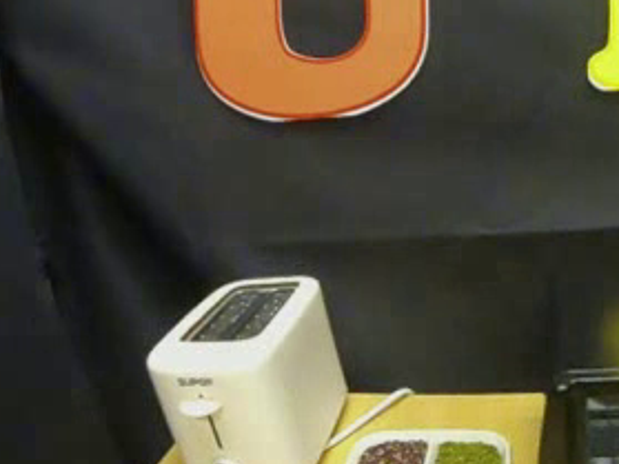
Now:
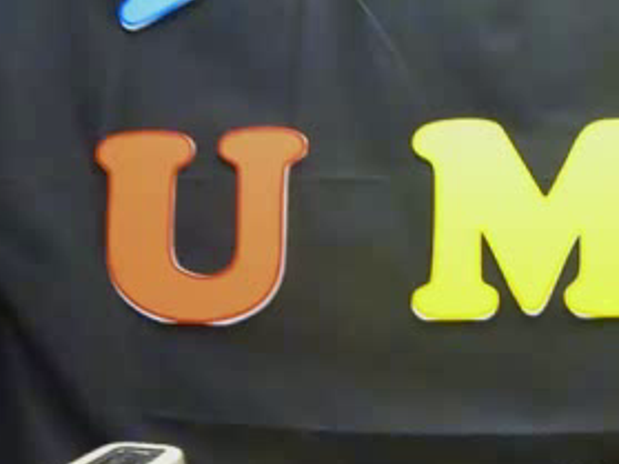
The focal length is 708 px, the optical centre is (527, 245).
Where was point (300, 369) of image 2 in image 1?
[452, 163]
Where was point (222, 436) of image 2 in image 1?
[360, 256]
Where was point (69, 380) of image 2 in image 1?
[159, 216]
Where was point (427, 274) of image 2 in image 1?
[603, 36]
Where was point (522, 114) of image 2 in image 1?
out of view
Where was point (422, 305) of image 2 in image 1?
[600, 72]
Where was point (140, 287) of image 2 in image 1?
[243, 83]
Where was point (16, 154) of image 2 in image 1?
out of view
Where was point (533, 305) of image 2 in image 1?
out of view
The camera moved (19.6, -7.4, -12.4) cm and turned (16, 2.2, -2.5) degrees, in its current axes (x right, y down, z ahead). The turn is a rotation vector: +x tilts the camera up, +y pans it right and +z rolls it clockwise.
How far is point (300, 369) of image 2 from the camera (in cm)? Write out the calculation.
In image 1: (452, 163)
Lens distortion: too large to triangulate
Depth by eye ≈ 90.0 cm
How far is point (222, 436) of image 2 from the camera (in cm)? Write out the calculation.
In image 1: (360, 256)
Lens distortion: too large to triangulate
Depth by eye ≈ 87.6 cm
